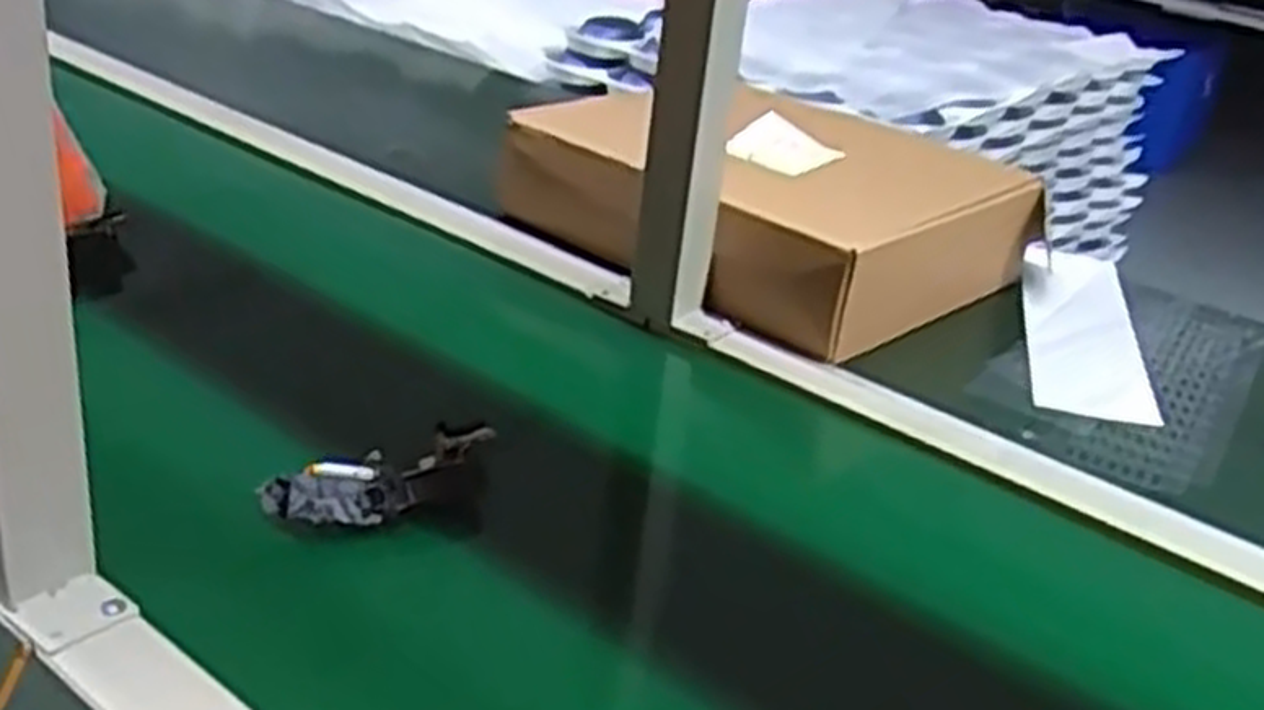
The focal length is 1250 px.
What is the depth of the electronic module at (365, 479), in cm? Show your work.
Edge pixels: (261, 509), (496, 437)
Physical size ≈ 12.0 cm
Size in the image = √((496 - 261)² + (509 - 437)²) = 246 px
Distance = focal length × physical size / size in the image = 1250 × 12.0 / 246 = 61.0 cm
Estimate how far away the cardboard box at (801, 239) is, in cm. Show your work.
Edge pixels: (504, 136), (1012, 283)
Physical size ≈ 40.5 cm
Size in the image = √((1012 - 504)² + (283 - 136)²) = 529 px
Distance = focal length × physical size / size in the image = 1250 × 40.5 / 529 = 95.7 cm
